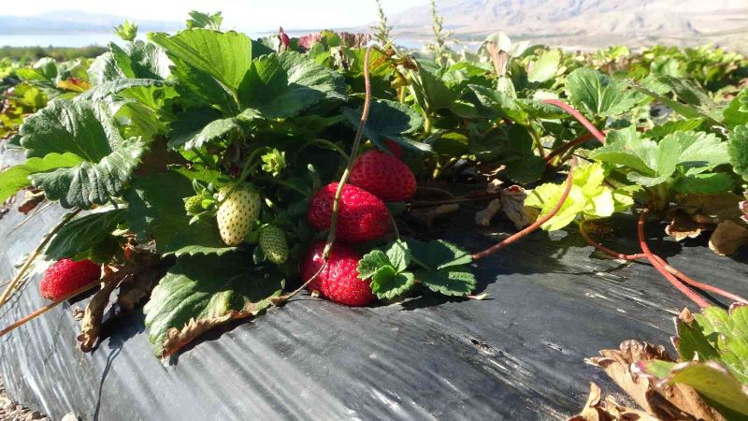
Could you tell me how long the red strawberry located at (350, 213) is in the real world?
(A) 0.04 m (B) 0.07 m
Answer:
(A)
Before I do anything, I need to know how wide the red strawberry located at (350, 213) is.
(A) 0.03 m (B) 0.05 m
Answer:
(A)
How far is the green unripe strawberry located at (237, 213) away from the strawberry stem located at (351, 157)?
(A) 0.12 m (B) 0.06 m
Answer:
(B)
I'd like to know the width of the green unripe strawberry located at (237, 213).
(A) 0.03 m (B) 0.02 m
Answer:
(B)
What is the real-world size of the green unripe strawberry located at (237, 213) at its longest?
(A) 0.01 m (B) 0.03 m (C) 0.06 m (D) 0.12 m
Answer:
(B)
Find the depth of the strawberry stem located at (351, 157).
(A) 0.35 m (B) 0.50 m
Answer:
(A)
